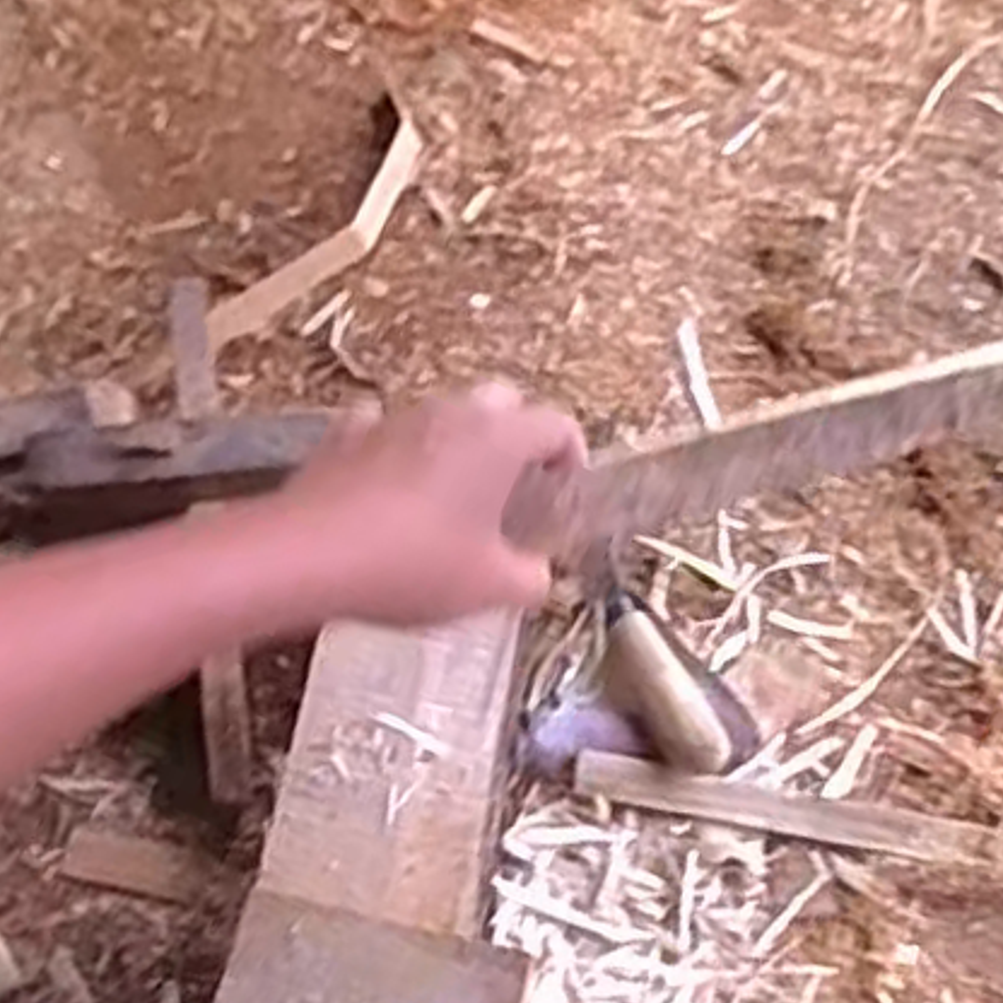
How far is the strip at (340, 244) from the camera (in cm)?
78.9
